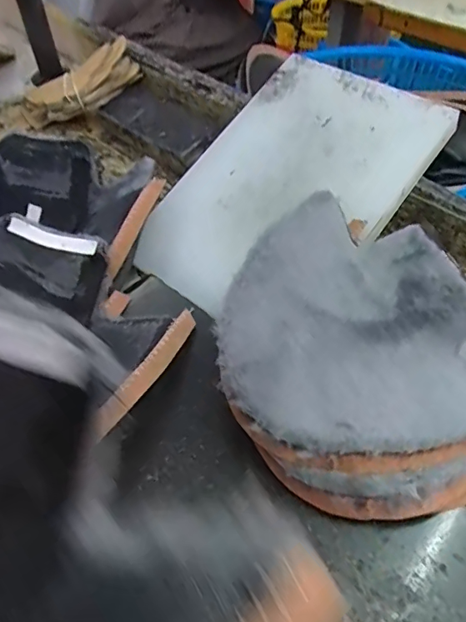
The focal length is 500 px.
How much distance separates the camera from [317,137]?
49.0cm

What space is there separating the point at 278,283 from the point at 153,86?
0.406m

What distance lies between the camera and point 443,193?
18.48 inches

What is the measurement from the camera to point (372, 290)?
0.378m

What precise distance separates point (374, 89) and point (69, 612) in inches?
20.13

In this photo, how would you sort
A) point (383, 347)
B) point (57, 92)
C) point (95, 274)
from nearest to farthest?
point (383, 347) → point (95, 274) → point (57, 92)

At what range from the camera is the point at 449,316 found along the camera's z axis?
372 millimetres

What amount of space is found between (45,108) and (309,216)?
1.465 feet

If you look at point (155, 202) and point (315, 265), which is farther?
point (155, 202)

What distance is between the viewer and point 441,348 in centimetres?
36.8

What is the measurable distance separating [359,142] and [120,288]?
0.266 meters

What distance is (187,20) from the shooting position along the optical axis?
1214mm

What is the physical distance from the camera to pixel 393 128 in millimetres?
472

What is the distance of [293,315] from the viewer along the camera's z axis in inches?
14.16

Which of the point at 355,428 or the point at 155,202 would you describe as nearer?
the point at 355,428

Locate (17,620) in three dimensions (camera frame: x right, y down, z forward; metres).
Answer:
(-0.062, 0.089, 0.145)

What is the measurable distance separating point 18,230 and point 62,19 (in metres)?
0.437

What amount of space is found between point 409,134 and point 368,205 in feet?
0.272

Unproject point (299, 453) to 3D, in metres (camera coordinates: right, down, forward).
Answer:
(0.041, 0.088, 0.309)

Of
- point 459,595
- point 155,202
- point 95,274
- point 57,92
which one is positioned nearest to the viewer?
point 459,595

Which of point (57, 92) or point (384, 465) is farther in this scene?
point (57, 92)

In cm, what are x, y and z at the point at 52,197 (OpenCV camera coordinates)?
(-18.2, -11.5, 50.6)

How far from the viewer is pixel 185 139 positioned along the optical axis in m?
0.574
